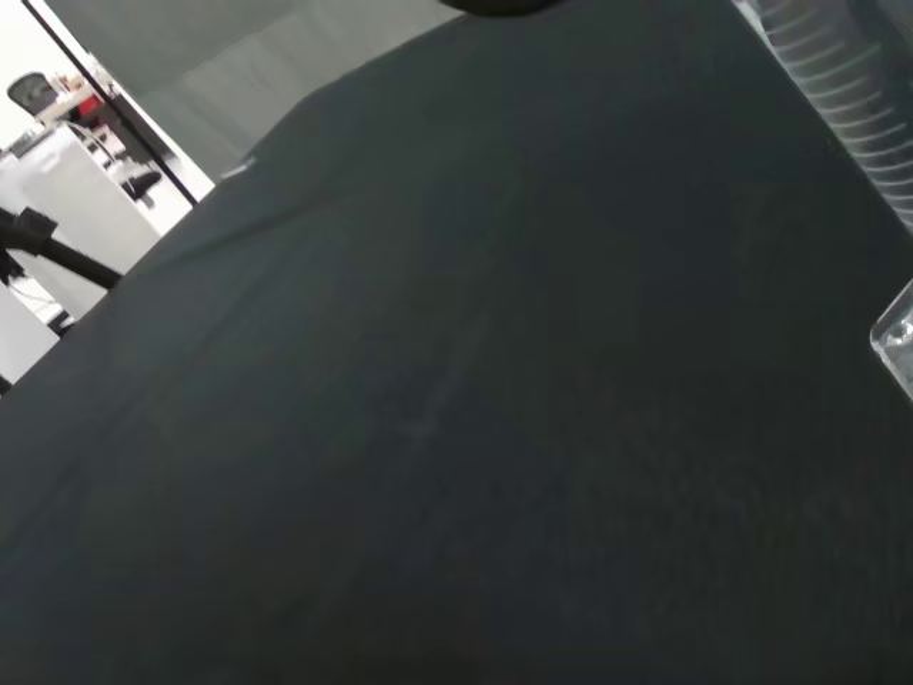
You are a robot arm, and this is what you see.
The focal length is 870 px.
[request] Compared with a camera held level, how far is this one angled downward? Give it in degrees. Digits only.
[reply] 27
